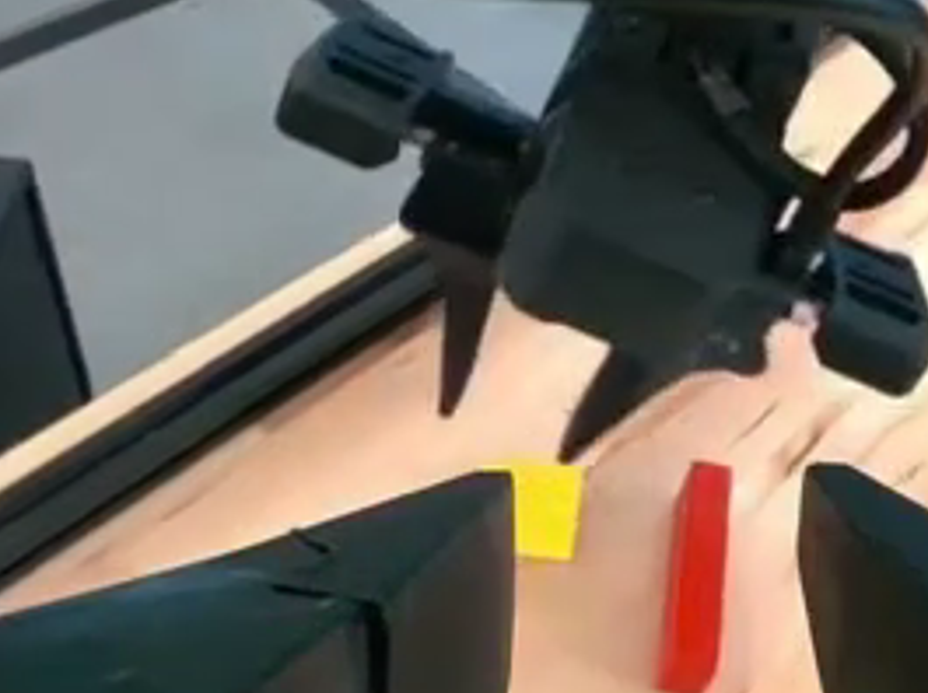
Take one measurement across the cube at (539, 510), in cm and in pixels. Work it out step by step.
Actual span: about 3.3 cm
Edge pixels: (539, 463), (539, 561)
Apparent span = 561 - 463 = 98 px
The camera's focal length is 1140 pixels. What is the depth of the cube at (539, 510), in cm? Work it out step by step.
Depth = focal length * actual span / apparent span = 1140 * 3.3 / 98 = 38.4 cm
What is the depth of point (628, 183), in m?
0.23
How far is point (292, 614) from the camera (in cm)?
6.2
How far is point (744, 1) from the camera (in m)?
0.21
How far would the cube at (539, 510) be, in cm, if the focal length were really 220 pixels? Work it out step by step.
Depth = focal length * actual span / apparent span = 220 * 3.3 / 98 = 7.4 cm
